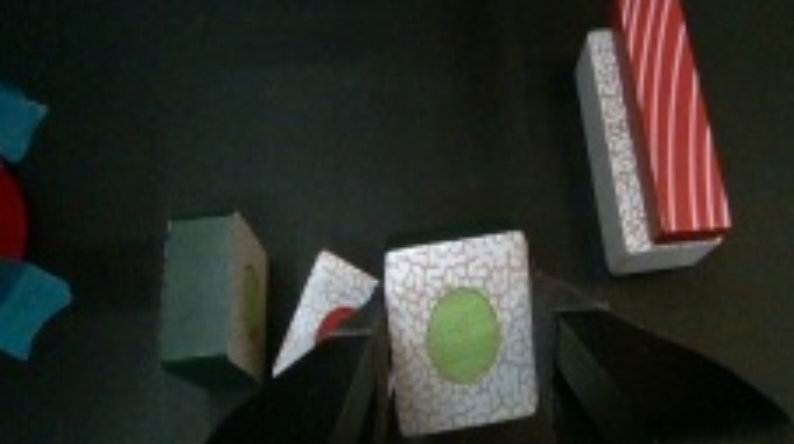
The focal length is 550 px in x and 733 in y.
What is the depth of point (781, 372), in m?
0.200
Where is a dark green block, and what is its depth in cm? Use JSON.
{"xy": [211, 298], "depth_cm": 16.2}
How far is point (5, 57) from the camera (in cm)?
21.9
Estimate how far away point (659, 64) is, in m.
0.190
